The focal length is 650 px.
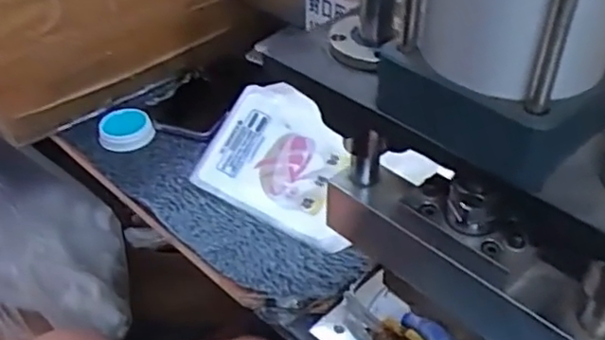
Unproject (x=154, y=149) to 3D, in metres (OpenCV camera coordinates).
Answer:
(-0.173, -0.024, 0.758)

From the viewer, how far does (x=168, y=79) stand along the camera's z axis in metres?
0.849

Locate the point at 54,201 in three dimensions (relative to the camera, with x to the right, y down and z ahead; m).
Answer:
(-0.380, 0.048, 0.990)

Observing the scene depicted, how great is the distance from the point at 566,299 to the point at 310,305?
26.1 cm

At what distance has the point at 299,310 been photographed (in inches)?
23.04

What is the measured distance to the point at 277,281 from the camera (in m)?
0.598

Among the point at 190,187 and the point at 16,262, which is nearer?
the point at 190,187

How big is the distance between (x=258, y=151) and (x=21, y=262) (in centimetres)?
39.8

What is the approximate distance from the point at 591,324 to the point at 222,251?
36.6cm

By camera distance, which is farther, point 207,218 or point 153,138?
point 153,138

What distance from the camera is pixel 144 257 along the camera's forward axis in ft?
3.930

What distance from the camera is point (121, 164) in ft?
2.442

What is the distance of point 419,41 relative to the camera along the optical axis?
0.315 meters

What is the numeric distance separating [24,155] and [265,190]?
451 millimetres

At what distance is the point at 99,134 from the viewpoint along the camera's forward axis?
2.502ft

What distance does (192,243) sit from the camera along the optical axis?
25.20 inches

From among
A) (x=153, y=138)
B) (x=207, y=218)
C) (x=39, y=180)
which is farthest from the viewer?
(x=39, y=180)

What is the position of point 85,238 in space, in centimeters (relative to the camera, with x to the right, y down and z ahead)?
(-34.2, 10.8, 101.9)

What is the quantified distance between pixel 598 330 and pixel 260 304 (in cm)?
31.8

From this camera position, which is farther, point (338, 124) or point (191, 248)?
point (191, 248)

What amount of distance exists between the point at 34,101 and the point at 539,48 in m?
0.621

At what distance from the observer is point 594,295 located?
0.334 m

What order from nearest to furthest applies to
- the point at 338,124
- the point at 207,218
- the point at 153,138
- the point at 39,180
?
the point at 338,124
the point at 207,218
the point at 153,138
the point at 39,180
